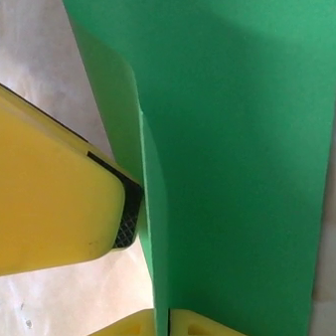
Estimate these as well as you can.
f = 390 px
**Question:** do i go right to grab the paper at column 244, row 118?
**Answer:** yes

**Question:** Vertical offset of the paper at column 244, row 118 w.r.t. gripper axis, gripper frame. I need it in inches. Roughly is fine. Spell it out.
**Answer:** two inches up

